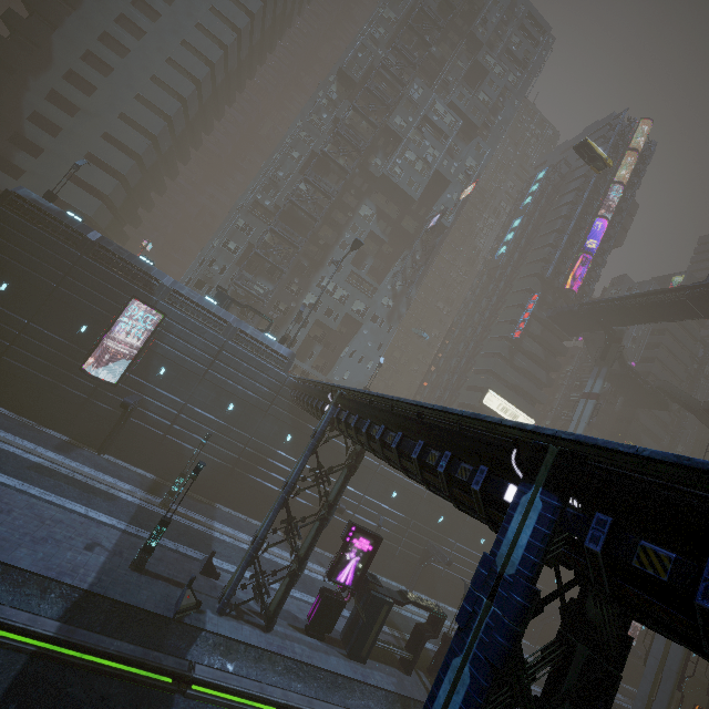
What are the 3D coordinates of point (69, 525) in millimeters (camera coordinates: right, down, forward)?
(-13705, 8223, 17031)

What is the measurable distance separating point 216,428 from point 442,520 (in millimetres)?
24354

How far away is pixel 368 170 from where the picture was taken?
4841 cm

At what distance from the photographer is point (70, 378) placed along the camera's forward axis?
26.0m

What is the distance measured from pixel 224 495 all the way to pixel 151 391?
34.1 feet

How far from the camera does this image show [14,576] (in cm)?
1322

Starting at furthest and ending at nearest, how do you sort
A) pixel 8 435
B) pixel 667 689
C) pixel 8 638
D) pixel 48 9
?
pixel 48 9, pixel 667 689, pixel 8 435, pixel 8 638

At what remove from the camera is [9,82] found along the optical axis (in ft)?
120

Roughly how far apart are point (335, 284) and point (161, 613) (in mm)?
39270

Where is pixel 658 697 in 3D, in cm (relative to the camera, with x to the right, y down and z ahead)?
(2489, 2806, 2902)

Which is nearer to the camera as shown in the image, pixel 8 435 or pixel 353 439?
pixel 353 439

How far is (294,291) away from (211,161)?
47440 mm

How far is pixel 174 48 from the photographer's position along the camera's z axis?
41.7 m

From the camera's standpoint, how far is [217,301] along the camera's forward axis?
31.4 meters

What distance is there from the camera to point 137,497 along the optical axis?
23.1 m

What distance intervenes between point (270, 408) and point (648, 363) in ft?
224

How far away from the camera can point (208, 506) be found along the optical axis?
27.8 meters

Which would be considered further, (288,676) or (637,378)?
(637,378)

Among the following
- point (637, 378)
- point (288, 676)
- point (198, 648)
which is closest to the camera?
point (198, 648)

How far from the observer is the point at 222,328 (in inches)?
1178

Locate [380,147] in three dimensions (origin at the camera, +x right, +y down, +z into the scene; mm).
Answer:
(3594, -28521, 48938)

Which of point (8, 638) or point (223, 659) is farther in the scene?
point (223, 659)

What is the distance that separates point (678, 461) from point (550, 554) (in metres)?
3.86
